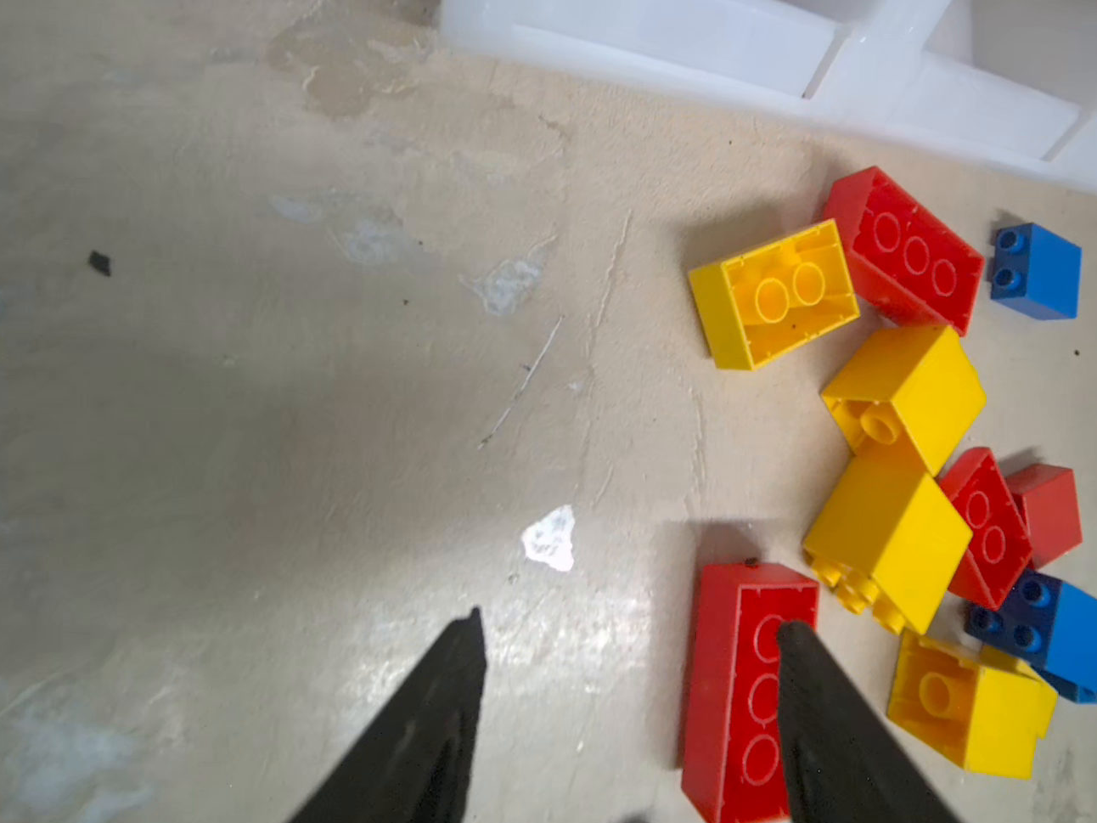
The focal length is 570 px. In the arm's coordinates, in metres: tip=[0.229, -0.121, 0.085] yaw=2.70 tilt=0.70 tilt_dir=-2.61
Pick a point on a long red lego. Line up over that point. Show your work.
Long red lego: at (735, 693)
Spot straight below the gripper: (514, 550)
Error right in the picture ≈ 0.059 m
Error up in the picture ≈ -0.041 m
Picture right, in the arm's axes = (cos(yaw), sin(yaw)) = (cos(2.70), sin(2.70)) = (-0.904, 0.427)
Picture up, in the arm's axes = (-sin(yaw), cos(yaw)) = (-0.427, -0.904)
Move = error right * picture right + error up * picture up = 0.059 * (-0.904, 0.427) + (-0.041) * (-0.427, -0.904) = (-0.036, 0.062) m
Target = tip + move = (0.229, -0.121) + (-0.036, 0.062) = (0.193, -0.059) m
Distance to move = sqrt((-0.036)^2 + 0.062^2) = 0.072 m
Lined up before the move (within 0.02 m)? 0.072 >= 0.02, so no
